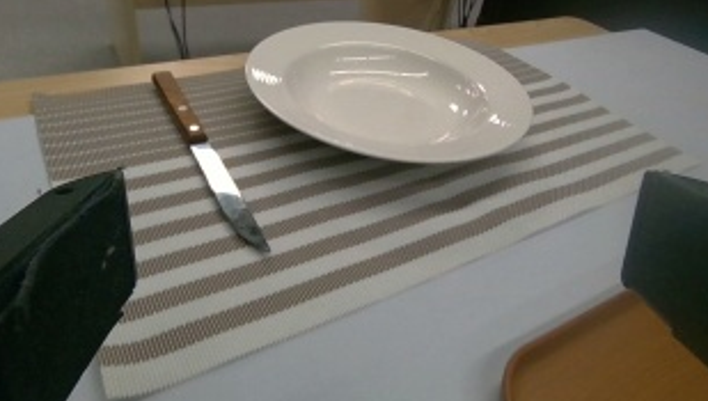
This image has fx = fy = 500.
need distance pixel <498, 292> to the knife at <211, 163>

~18.3 cm

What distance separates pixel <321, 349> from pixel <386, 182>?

~13.3 cm

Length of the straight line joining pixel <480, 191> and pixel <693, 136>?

~24.7 cm

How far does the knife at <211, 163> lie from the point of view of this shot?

~30.6 cm

